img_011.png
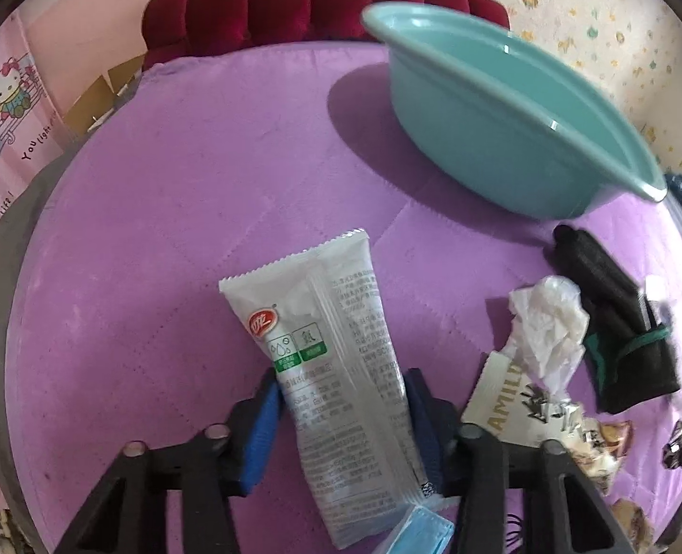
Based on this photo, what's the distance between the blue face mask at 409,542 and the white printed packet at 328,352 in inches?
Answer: 3.5
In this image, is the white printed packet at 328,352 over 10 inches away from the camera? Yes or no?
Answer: No.
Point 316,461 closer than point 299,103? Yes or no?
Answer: Yes.
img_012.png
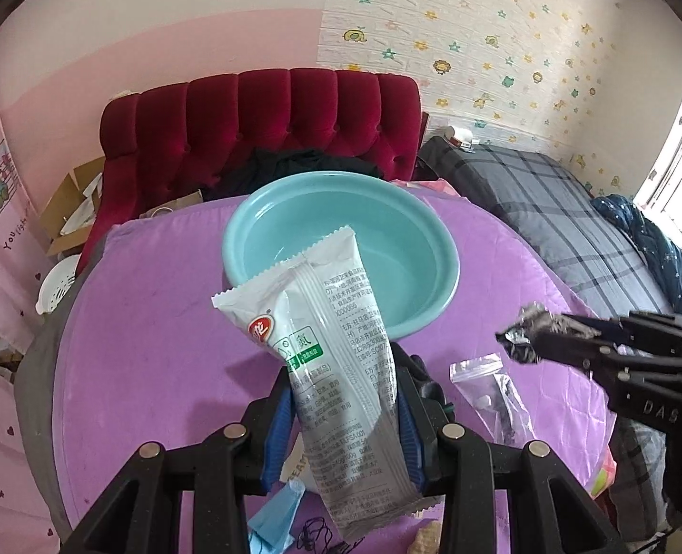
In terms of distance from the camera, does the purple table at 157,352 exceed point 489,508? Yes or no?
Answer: Yes.
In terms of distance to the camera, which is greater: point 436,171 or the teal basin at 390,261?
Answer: point 436,171
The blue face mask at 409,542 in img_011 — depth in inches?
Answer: 3.1
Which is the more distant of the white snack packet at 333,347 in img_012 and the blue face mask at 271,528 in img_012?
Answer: blue face mask
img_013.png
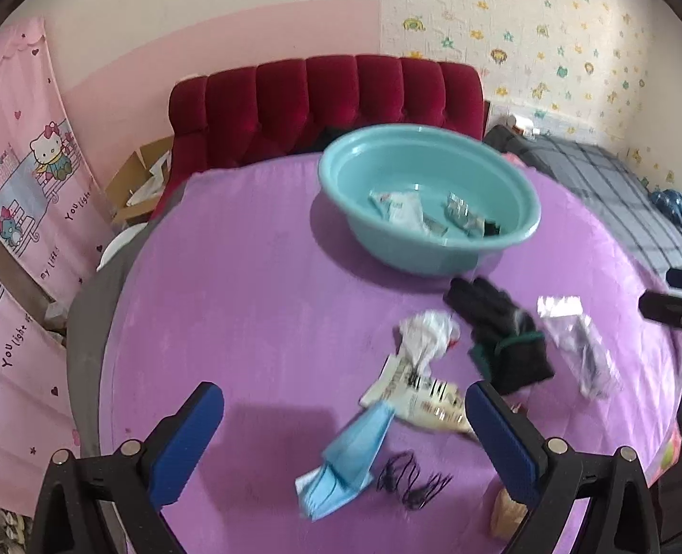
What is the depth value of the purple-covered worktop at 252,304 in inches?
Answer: 12.2
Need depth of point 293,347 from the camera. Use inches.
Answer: 11.0
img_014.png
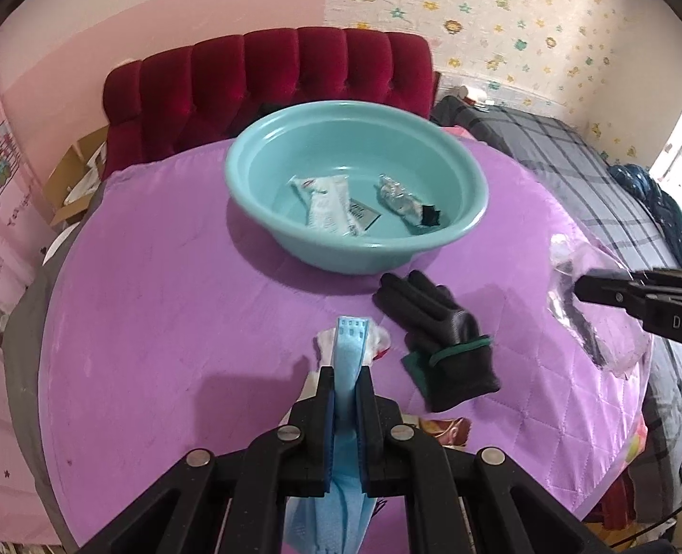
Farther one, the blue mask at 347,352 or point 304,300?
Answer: point 304,300
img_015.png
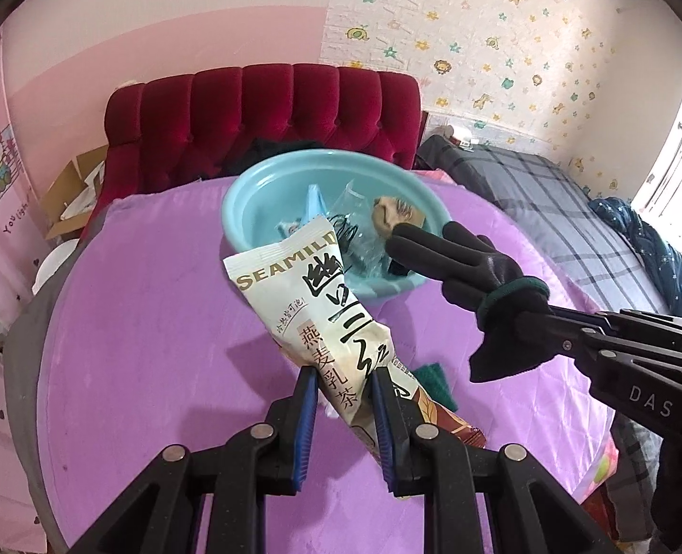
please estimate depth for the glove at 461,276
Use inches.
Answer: 7.0
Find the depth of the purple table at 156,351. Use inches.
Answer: 10.6
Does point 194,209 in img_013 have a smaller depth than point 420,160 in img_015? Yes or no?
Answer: Yes.
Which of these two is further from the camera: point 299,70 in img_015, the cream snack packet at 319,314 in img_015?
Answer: point 299,70 in img_015
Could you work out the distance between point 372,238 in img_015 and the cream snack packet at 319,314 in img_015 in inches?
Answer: 10.2
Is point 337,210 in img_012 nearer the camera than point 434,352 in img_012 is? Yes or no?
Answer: No.
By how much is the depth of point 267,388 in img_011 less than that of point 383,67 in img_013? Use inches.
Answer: 31.2
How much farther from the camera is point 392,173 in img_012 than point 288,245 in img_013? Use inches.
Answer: 31.7
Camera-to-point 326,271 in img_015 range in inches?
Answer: 5.1
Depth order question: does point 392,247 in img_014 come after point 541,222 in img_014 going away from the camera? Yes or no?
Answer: No.
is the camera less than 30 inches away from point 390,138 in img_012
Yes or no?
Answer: No.
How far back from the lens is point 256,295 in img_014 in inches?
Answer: 11.2
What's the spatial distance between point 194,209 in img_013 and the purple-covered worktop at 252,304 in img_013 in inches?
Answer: 8.8
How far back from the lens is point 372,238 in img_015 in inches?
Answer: 14.4
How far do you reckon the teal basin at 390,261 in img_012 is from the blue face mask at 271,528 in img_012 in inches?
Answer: 14.8
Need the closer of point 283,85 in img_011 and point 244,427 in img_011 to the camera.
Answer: point 244,427 in img_011
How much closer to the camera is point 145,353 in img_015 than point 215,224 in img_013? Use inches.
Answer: 5.2
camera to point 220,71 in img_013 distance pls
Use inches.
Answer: 34.7
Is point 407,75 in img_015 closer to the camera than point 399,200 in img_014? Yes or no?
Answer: No.
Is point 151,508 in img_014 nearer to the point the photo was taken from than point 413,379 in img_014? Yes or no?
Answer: Yes.
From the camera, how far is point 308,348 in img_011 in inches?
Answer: 4.3
